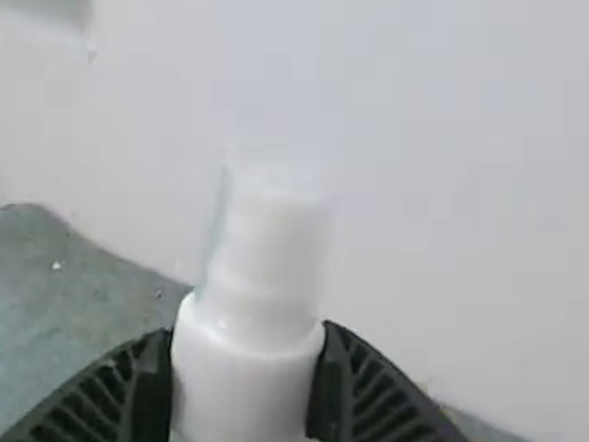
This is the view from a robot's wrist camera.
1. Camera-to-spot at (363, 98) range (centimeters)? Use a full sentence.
In this image, the depth of the spot at (363, 98) is roughly 58.7 cm.
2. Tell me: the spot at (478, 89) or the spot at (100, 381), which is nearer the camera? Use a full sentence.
Weighing the spot at (478, 89) against the spot at (100, 381) for camera distance, the nearer is the spot at (100, 381).
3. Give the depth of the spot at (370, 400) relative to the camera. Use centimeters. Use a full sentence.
The estimated depth of the spot at (370, 400) from the camera is 11.0 cm.
